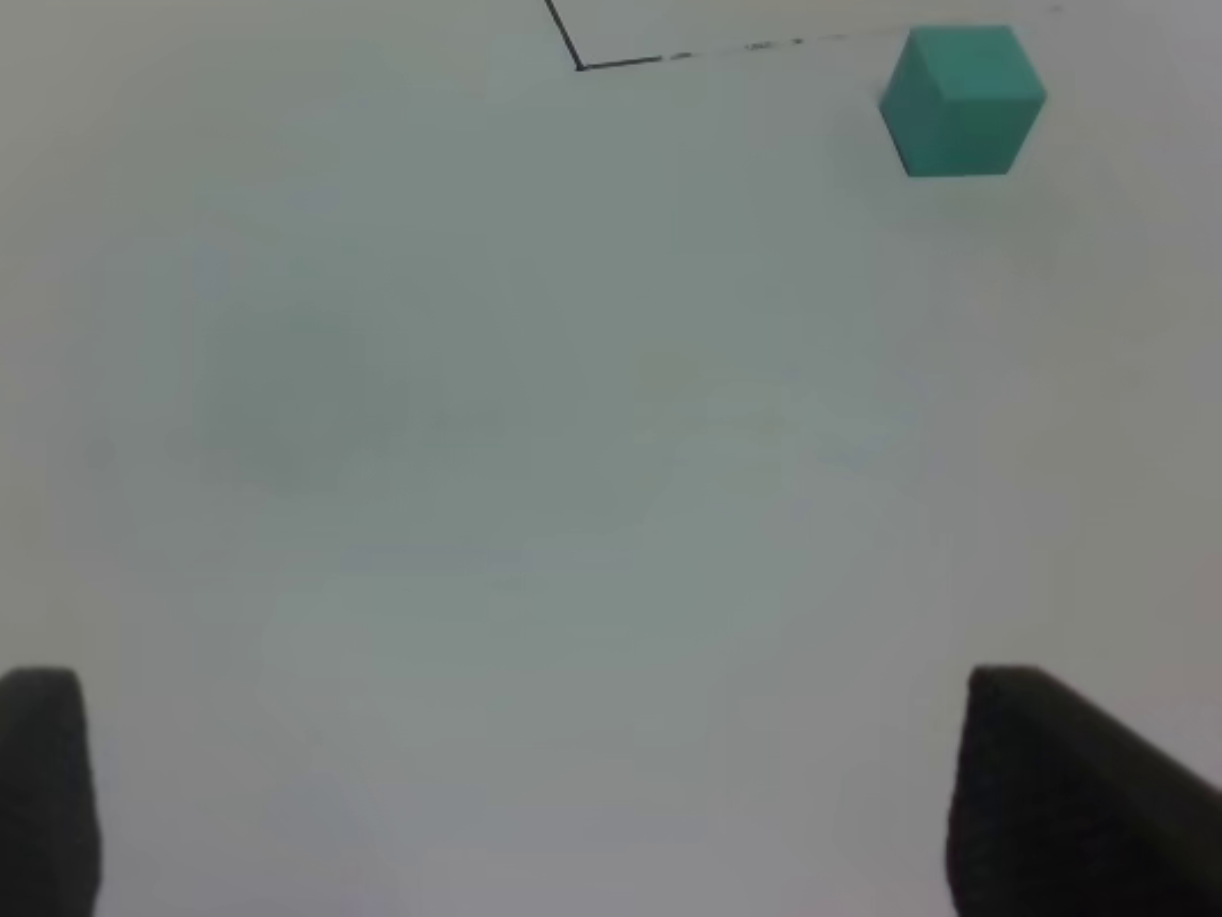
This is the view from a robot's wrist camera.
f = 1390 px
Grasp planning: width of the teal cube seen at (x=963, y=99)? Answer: 2.2 inches
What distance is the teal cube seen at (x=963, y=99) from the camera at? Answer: 19.0 inches
